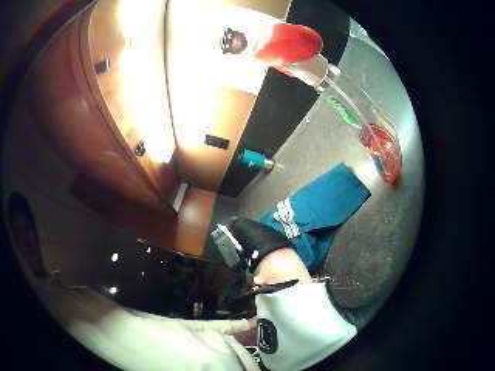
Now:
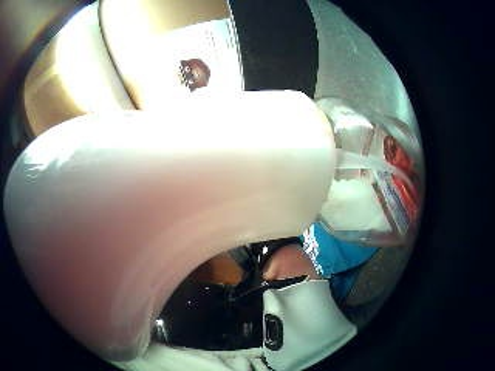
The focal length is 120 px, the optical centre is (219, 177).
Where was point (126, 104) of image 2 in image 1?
[158, 41]
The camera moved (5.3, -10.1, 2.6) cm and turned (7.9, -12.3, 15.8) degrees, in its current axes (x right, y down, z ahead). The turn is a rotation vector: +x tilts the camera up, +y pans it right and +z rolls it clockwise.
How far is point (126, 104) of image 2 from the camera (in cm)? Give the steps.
Match in image 1: (158, 41)
Lens distortion: too large to triangulate
Depth ≈ 28.1 cm
